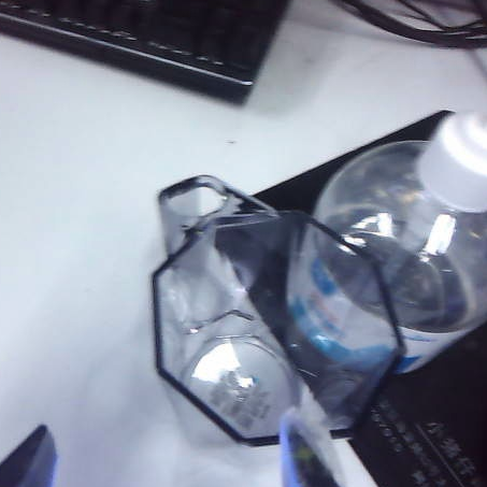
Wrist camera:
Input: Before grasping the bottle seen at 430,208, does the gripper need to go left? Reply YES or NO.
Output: NO
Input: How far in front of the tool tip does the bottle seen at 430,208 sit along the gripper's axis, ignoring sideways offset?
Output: 9.8cm
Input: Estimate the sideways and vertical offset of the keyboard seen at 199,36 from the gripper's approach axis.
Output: left 0.6cm, up 2.9cm
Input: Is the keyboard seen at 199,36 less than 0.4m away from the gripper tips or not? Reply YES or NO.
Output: YES
